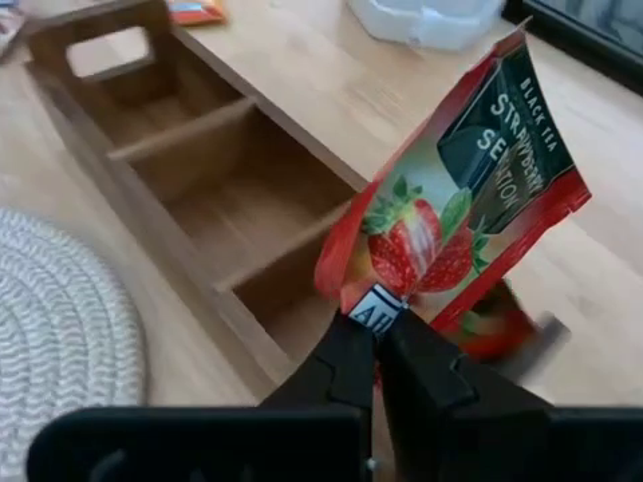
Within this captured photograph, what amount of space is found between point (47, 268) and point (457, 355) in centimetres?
18.4

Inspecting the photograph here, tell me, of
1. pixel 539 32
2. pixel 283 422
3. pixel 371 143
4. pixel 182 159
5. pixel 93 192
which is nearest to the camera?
pixel 283 422

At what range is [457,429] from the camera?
5.4 cm

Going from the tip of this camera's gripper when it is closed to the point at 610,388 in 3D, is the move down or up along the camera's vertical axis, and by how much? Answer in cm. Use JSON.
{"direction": "down", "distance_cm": 4.4}

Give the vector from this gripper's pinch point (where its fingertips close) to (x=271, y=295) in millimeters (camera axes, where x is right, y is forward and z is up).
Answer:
(-33, 62, -2)

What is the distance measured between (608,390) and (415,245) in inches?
5.69

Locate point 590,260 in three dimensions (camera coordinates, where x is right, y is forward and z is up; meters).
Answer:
(0.140, 0.221, -0.010)

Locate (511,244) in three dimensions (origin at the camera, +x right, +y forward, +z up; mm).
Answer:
(50, 111, -1)

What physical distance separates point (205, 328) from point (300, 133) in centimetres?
9.3

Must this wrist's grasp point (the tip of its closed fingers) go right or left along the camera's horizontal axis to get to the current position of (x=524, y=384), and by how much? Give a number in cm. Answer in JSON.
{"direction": "right", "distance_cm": 7.2}

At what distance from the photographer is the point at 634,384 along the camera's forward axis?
0.596 feet

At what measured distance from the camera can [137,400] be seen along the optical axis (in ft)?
0.53

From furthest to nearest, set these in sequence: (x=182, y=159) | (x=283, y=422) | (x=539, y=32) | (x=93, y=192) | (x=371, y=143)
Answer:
1. (x=539, y=32)
2. (x=371, y=143)
3. (x=93, y=192)
4. (x=182, y=159)
5. (x=283, y=422)

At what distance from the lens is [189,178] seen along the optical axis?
0.21 m

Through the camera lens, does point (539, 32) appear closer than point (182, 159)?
No

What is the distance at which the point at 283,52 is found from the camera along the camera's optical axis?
31.3 cm

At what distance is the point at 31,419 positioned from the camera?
152 mm

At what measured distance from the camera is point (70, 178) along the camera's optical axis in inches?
8.88

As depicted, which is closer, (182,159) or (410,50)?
(182,159)

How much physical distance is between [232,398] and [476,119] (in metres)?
0.13

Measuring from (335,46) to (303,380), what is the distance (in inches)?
12.18

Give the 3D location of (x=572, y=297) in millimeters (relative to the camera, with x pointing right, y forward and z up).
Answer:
(122, 206, -28)

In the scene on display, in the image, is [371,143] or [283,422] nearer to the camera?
[283,422]

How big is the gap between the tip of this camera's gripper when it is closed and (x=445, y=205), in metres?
0.03

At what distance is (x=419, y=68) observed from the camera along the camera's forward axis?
315 millimetres

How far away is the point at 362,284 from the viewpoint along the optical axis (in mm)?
96
